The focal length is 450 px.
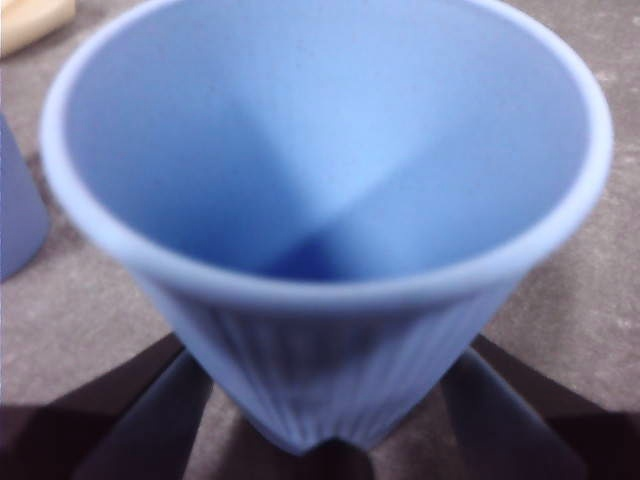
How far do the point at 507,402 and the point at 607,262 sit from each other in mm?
104

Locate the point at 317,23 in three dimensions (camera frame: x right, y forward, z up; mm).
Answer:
(-2, 84, 40)

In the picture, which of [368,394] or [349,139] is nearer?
[368,394]

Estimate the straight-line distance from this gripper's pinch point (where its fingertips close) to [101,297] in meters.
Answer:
0.09

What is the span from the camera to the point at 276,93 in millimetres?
92

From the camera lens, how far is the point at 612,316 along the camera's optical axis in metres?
0.15

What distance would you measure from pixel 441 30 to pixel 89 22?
294 mm

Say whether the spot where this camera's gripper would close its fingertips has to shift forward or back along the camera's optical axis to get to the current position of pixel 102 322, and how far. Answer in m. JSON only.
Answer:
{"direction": "forward", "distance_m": 0.024}

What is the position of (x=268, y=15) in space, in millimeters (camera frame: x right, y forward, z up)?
(-11, 82, 40)

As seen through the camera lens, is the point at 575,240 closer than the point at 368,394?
No

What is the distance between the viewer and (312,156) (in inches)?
4.06

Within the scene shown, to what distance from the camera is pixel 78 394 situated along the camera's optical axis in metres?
0.08

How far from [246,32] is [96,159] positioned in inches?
1.45

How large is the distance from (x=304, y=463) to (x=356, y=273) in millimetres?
48

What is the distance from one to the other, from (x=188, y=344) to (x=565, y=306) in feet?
0.44

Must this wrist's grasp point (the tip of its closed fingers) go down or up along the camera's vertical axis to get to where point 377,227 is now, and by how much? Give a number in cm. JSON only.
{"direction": "up", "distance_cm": 2.9}

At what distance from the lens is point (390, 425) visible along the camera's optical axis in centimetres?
10.6

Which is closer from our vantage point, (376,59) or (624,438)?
(624,438)

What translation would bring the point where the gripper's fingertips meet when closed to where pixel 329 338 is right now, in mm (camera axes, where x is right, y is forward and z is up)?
(0, -84, 15)

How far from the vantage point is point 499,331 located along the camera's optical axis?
0.15 meters

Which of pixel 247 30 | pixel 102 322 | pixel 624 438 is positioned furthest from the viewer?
pixel 102 322

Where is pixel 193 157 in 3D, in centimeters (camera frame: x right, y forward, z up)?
(-2.6, 8.7, 1.6)

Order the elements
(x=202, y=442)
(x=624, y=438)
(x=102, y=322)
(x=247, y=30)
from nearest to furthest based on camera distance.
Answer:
1. (x=624, y=438)
2. (x=247, y=30)
3. (x=202, y=442)
4. (x=102, y=322)

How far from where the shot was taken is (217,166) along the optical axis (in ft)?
0.31

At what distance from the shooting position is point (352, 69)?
9.0 centimetres

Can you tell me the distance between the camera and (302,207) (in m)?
0.11

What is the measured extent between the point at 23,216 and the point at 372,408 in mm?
155
